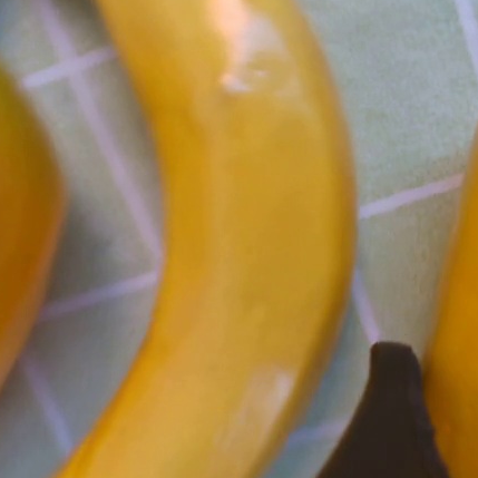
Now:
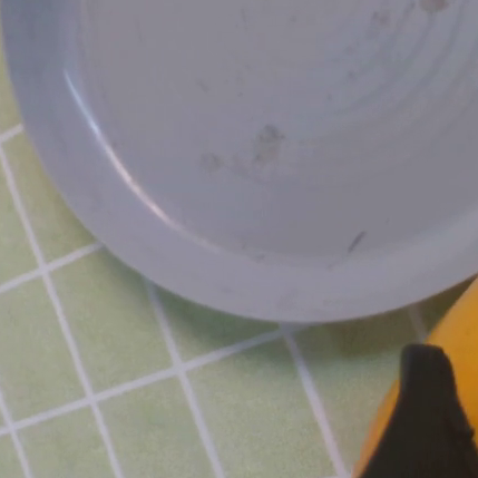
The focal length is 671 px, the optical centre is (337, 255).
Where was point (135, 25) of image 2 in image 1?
out of view
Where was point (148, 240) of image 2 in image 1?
out of view
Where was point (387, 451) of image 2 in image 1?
on the gripper
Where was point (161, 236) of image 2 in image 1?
out of view
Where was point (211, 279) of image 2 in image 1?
out of view
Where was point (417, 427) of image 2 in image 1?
on the gripper
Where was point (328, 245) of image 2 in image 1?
out of view
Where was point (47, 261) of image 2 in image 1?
out of view
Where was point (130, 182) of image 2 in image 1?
out of view
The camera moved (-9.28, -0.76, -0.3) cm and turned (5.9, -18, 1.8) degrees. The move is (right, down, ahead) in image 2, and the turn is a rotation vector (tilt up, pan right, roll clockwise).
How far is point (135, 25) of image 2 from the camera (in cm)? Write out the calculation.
Match in image 1: out of view, so can't triangulate
Depth by eye ≈ 21.3 cm
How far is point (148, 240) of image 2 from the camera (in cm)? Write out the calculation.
Match in image 1: out of view, so can't triangulate
Depth by eye ≈ 22.0 cm
